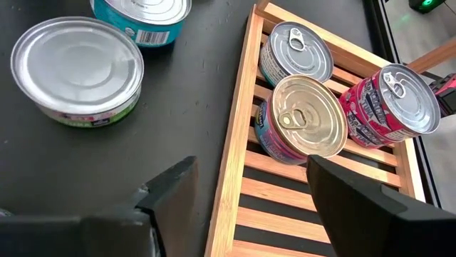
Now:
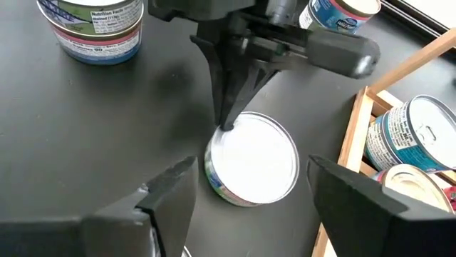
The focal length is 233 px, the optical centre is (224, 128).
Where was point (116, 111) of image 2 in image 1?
out of view
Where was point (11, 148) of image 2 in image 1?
out of view
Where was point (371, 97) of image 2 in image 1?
[260, 15]
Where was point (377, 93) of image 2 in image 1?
[265, 8]
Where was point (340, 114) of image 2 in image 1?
[233, 38]
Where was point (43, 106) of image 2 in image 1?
out of view
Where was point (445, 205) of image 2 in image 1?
[333, 105]
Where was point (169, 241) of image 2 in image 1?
on the gripper
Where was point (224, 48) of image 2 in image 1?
out of view
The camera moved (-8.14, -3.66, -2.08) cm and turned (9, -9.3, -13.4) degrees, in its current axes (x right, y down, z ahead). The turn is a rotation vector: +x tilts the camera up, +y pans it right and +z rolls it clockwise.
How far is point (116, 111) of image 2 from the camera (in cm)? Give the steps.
Same point in image 1: out of view, so can't triangulate
Depth by eye ~ 22.7 cm
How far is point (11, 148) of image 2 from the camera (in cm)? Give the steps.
Same point in image 1: out of view, so can't triangulate
Depth by eye ~ 18.7 cm
